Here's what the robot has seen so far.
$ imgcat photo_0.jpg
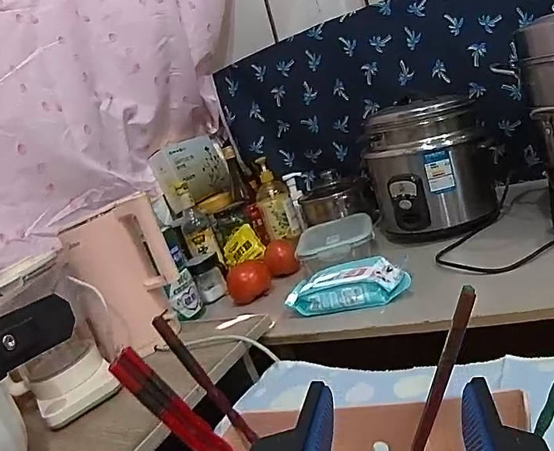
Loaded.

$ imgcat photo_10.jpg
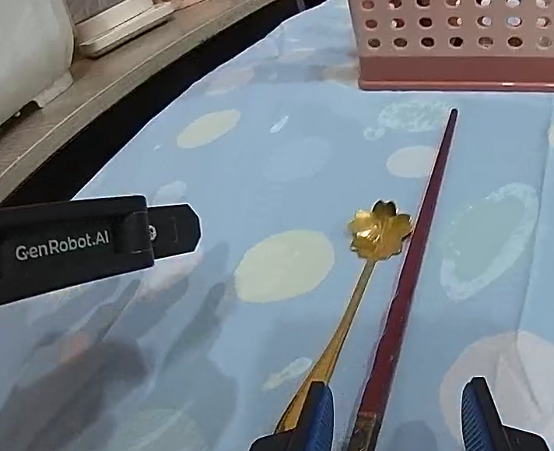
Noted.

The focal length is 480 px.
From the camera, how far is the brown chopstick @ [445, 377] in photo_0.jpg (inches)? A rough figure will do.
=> 10
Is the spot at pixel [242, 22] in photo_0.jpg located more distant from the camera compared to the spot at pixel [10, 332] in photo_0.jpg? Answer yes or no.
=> Yes.
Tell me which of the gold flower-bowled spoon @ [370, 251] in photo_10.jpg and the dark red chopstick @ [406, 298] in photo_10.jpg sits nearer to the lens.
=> dark red chopstick
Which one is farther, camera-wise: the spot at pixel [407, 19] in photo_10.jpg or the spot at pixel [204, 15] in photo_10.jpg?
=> spot at pixel [204, 15] in photo_10.jpg
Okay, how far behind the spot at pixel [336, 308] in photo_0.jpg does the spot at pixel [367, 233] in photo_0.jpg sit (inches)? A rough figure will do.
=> 5
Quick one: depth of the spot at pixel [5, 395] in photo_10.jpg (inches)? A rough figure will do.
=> 9
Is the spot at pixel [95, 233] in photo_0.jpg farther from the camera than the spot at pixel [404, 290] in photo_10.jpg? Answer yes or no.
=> Yes.
